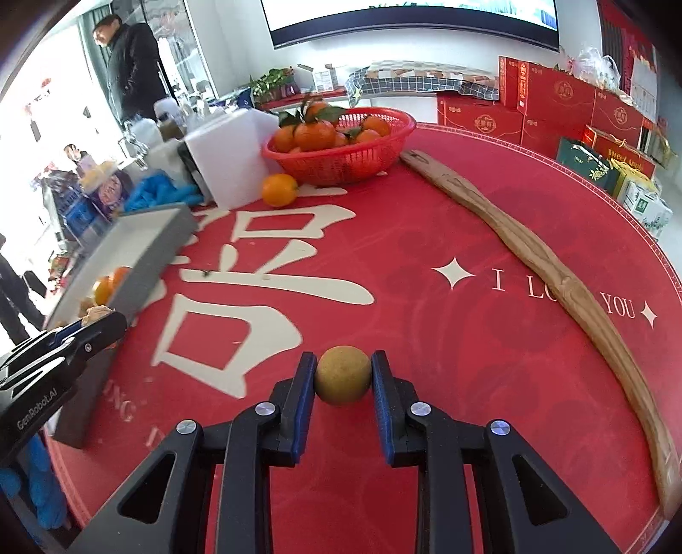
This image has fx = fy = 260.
Point [430, 347]: more than 92 mm from the lens or not? Write 1 for yes and 0 for no. Answer: 1
distance camera point [245, 156]
(Unit: millimetres) Answer in a sentence. Answer: It's 233 mm away.
What's the distance to point [273, 96] from the camera position? (Unit: millimetres) Tell me briefly. Answer: Maybe 1461 mm.
Give me the range from the camera to point [232, 426]. (Unit: millimetres) Tell me briefly. Answer: Around 66 mm.
